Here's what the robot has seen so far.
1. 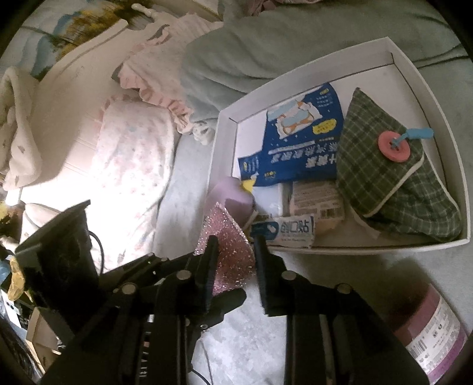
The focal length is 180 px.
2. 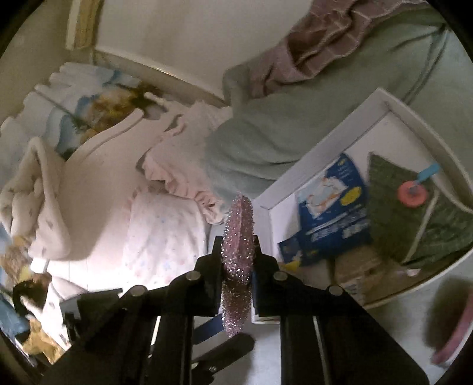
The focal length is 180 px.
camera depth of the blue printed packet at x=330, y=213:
181 mm
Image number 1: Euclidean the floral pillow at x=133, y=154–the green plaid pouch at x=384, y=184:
624 mm
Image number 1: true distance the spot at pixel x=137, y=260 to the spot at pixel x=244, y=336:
147 mm
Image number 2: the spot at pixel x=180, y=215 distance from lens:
657 mm
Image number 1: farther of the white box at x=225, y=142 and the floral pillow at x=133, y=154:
the floral pillow
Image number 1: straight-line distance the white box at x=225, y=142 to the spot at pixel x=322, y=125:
150 mm
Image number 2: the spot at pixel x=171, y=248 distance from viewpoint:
566 mm
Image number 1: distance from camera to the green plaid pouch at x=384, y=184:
81 mm
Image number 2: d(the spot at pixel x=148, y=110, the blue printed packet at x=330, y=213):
1167 mm
